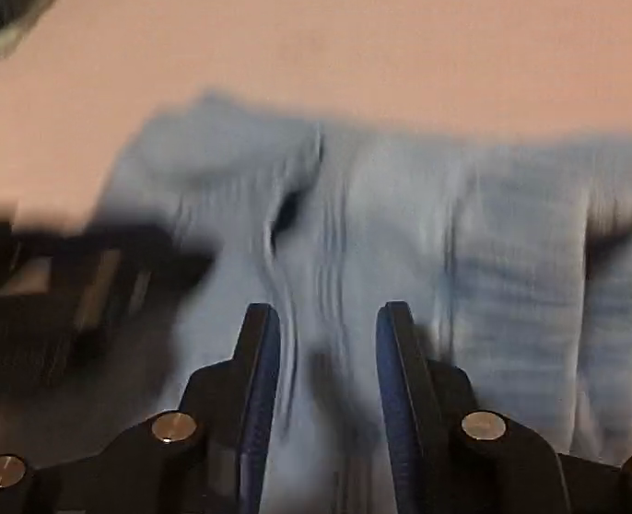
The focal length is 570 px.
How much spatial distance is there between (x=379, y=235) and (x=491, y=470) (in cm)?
9.0

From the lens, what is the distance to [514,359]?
124mm

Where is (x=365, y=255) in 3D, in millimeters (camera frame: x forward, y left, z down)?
(160, -14, 0)

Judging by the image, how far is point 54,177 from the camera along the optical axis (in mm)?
325

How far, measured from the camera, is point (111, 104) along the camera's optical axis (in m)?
0.349

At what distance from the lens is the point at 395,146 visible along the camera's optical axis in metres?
0.158

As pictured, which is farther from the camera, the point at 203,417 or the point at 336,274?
the point at 336,274

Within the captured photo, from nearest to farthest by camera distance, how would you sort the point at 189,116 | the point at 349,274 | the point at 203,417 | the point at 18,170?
the point at 203,417 < the point at 349,274 < the point at 189,116 < the point at 18,170

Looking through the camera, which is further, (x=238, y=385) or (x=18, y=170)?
(x=18, y=170)

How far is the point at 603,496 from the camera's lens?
6.9cm

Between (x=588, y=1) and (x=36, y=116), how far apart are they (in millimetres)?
378

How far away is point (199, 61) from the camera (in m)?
0.337

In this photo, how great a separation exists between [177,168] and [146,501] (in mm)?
197

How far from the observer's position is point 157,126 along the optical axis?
0.889ft

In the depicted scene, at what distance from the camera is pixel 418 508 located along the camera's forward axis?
71 mm

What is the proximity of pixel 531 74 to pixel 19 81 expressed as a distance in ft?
1.369

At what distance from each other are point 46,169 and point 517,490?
344 millimetres

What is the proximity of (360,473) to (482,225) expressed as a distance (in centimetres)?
7.6

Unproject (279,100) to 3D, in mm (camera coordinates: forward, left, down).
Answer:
(285, 19, -80)

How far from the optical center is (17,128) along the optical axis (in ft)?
1.260

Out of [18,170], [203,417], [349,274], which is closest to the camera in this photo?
[203,417]

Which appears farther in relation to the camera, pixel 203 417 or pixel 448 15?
pixel 448 15

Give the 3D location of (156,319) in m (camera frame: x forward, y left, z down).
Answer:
(0.205, 0.059, 0.024)
